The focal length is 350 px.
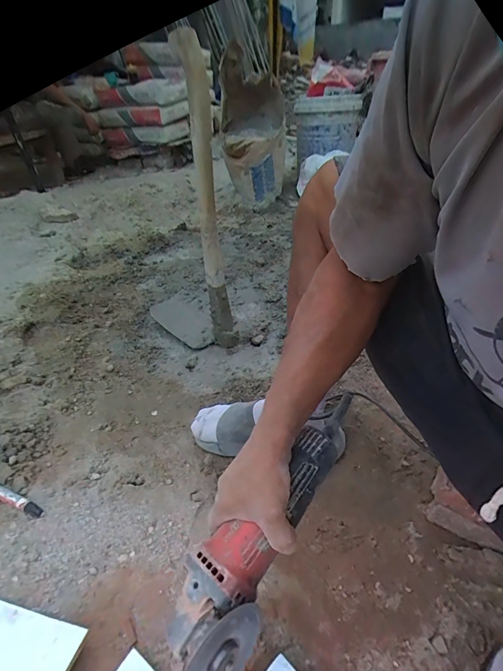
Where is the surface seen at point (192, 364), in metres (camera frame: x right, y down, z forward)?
(-0.138, 0.067, 0.832)

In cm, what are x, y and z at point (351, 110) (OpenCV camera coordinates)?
(45.1, -101.3, 159.8)

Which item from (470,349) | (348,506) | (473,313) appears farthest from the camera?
(348,506)

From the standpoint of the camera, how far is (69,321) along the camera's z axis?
0.990 metres

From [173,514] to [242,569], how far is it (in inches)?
9.27

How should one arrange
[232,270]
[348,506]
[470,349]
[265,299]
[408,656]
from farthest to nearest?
1. [232,270]
2. [265,299]
3. [348,506]
4. [408,656]
5. [470,349]

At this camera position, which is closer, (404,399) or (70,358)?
(404,399)

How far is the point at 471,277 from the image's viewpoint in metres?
0.230

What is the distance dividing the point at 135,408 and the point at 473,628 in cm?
61.5

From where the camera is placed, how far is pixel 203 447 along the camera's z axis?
2.046 feet

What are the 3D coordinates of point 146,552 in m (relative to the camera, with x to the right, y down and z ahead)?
(-0.146, 0.302, 0.494)

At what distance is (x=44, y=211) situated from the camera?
172.7cm

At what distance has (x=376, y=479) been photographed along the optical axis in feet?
1.836

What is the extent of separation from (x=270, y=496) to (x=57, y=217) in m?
1.850

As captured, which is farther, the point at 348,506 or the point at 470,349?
the point at 348,506

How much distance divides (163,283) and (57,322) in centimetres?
33.3

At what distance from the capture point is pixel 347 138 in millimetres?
1623

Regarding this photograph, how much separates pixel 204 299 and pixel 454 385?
0.778 metres

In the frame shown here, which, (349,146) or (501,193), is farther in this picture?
(349,146)

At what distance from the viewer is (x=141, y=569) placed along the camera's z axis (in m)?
0.477

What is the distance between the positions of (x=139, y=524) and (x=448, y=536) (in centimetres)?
43.5

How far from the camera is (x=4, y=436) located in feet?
2.095

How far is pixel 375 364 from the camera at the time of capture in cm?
46.6
